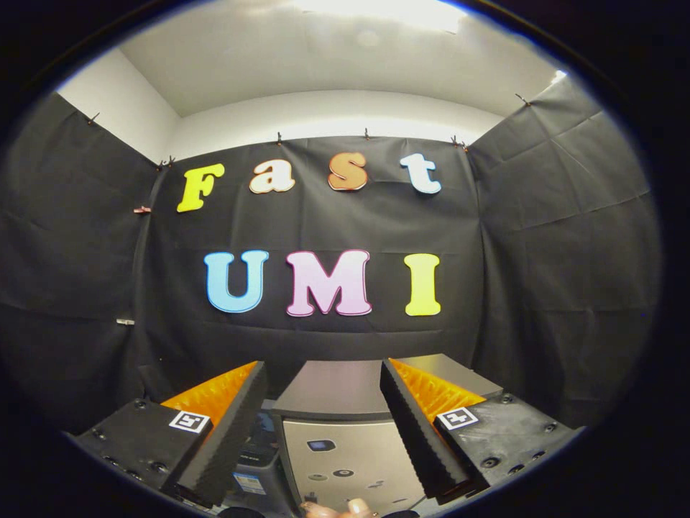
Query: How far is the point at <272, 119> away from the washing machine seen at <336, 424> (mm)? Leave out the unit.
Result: 1797
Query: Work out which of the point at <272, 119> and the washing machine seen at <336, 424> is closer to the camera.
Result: washing machine seen at <336, 424>
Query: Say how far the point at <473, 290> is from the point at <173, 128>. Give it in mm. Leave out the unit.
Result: 2659
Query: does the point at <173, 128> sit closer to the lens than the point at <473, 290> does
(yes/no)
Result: No
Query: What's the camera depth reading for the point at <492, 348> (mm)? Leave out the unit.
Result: 846
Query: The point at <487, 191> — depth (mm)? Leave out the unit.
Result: 1000
